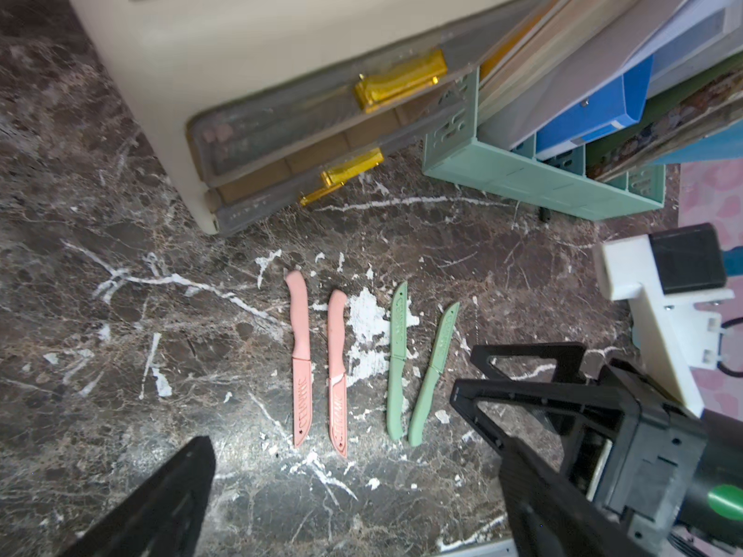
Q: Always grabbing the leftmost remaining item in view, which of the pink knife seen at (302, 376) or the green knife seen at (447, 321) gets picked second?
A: The green knife
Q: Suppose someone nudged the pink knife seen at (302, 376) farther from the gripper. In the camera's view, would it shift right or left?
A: Left
